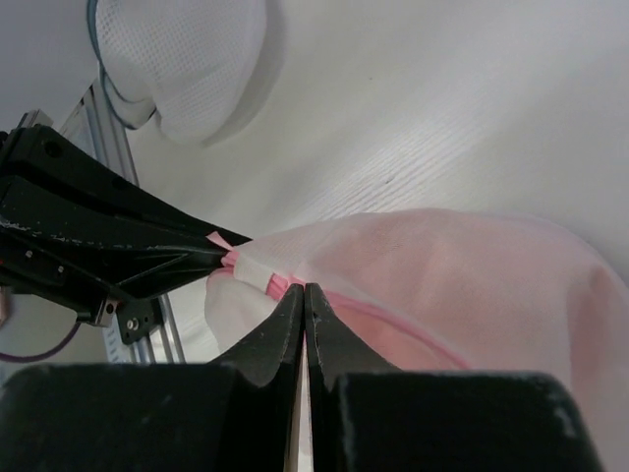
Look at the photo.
From the look of it, the spot at (x=31, y=227) is 160 mm from the camera.
In this photo, of the spot at (x=144, y=228) and the spot at (x=518, y=214), the more distant one is the spot at (x=518, y=214).
Looking at the spot at (x=279, y=165) and the spot at (x=333, y=348), what sits nearer the lens is the spot at (x=333, y=348).
In camera coordinates, the spot at (x=211, y=76) has a depth of 338 mm.
The spot at (x=391, y=100) is at a depth of 285 mm.
